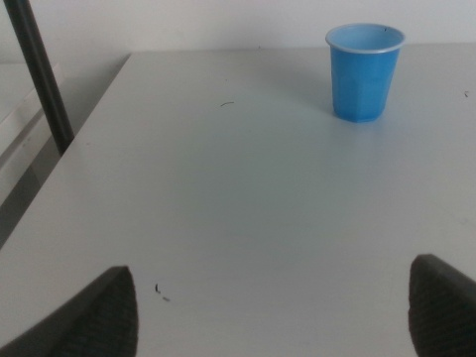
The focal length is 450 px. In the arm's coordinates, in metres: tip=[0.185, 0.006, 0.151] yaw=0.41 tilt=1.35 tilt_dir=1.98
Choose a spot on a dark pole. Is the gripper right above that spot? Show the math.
Dark pole: at (39, 73)
Going straight down, the gripper lands: below the picture
Gap right in the picture ~ -0.205 m
Gap up in the picture ~ 0.317 m
Picture right, in the arm's axes = (cos(yaw), sin(yaw)) = (cos(0.41), sin(0.41)) = (0.917, 0.399)
Picture up, in the arm's axes = (-sin(yaw), cos(yaw)) = (-0.399, 0.917)
Move = gap right * picture right + gap up * picture up = -0.205 * (0.917, 0.399) + 0.317 * (-0.399, 0.917) = (-0.314, 0.209) m
New position = tip + move = (0.185, 0.006) + (-0.314, 0.209) = (-0.129, 0.215) m
Length of the move = sqrt((-0.314)**2 + 0.209**2) = 0.377 m
Lined up (within 0.02 m)? 0.377 >= 0.02, so no
